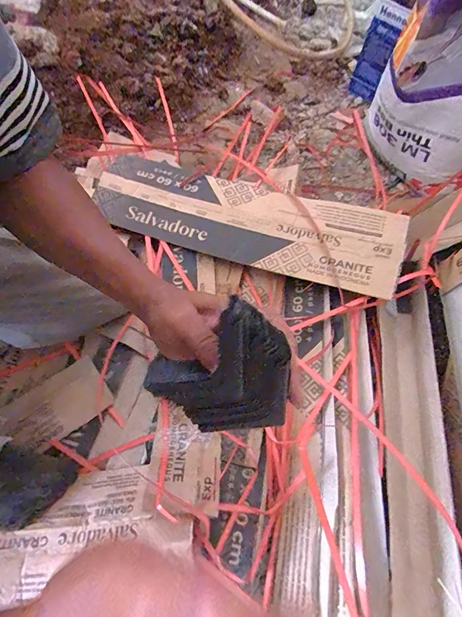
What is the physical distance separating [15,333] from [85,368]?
0.122m

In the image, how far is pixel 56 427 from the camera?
547 mm

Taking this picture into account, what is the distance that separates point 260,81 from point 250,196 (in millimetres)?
568

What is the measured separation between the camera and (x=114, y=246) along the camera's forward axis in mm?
349

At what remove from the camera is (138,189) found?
0.698 meters

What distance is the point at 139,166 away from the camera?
28.64 inches

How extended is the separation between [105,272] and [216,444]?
0.317 meters

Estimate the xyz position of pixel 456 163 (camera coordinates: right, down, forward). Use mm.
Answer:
(480, -308, 743)

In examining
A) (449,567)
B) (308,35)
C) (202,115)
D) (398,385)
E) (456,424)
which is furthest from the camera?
(308,35)

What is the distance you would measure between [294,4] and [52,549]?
1.779 metres

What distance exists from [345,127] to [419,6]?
33.7 centimetres

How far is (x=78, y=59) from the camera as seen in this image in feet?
2.721

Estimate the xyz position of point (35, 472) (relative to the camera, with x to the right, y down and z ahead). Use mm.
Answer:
(-284, 238, 506)

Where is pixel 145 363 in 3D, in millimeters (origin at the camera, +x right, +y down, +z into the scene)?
(-149, 96, 607)

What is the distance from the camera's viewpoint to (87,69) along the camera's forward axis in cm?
83.7

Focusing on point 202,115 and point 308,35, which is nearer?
point 202,115

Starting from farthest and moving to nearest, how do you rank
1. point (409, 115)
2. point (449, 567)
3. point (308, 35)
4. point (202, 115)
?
1. point (308, 35)
2. point (202, 115)
3. point (409, 115)
4. point (449, 567)

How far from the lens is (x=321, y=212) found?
652 millimetres

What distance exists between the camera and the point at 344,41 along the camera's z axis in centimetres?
120.0

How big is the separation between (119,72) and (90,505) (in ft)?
3.109

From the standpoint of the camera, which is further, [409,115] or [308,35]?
[308,35]

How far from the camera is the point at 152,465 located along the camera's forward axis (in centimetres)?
50.0

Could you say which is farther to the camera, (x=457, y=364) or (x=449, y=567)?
(x=457, y=364)
